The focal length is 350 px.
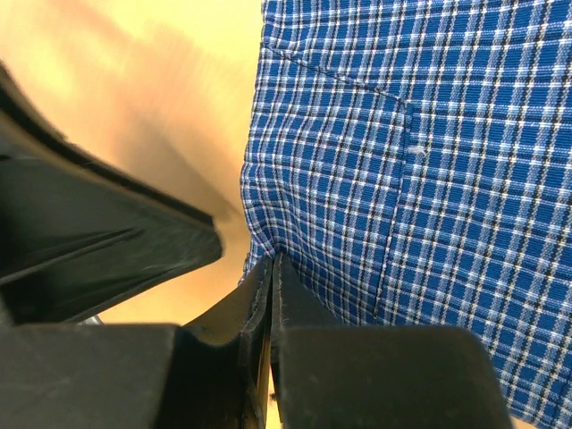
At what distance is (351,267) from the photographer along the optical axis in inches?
5.04

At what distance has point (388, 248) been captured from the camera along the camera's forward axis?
120 millimetres

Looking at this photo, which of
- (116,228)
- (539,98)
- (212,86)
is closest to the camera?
(539,98)

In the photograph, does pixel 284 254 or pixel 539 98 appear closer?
pixel 539 98

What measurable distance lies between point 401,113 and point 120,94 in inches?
7.01

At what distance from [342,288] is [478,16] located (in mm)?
96

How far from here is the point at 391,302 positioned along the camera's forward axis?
0.410 feet

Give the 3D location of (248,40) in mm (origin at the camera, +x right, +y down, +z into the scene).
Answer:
(-19, -83, 165)

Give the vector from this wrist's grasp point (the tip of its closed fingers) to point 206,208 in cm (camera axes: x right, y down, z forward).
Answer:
(-3.9, -2.4, 4.3)

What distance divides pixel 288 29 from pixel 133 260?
4.21 inches

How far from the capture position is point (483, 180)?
103 millimetres

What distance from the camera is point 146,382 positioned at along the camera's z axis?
0.031 m

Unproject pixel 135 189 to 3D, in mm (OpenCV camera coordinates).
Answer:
(-66, -12, 153)

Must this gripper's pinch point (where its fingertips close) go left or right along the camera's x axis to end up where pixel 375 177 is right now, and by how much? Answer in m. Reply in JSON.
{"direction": "right", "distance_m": 0.034}

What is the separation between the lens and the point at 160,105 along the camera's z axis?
199mm

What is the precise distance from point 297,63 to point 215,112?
0.206ft

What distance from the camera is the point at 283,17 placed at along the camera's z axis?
133 millimetres

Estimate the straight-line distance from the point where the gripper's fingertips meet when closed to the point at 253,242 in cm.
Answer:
1.6

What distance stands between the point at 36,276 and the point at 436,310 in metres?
0.140

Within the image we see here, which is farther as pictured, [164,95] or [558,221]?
[164,95]

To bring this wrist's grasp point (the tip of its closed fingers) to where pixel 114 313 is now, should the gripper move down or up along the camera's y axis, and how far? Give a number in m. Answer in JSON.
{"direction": "down", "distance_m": 0.050}

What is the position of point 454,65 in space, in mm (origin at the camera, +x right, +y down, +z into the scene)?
(48, -44, 102)

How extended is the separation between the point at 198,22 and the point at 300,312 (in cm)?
16.0

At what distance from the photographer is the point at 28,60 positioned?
25.9 cm

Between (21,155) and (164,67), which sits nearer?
(21,155)

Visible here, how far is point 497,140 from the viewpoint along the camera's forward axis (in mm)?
99

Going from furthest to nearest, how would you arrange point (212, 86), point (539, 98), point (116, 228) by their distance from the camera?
1. point (212, 86)
2. point (116, 228)
3. point (539, 98)
